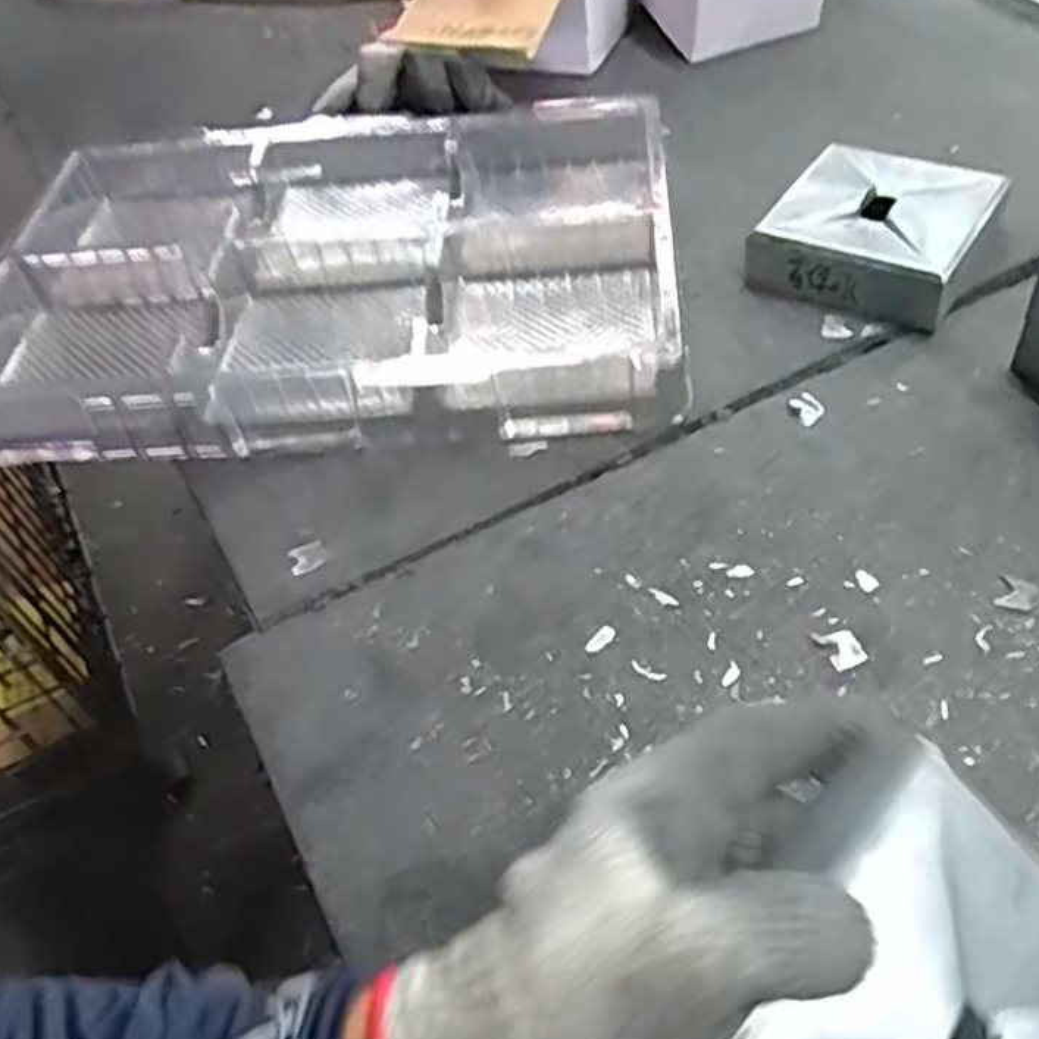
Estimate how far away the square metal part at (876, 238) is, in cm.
64.5
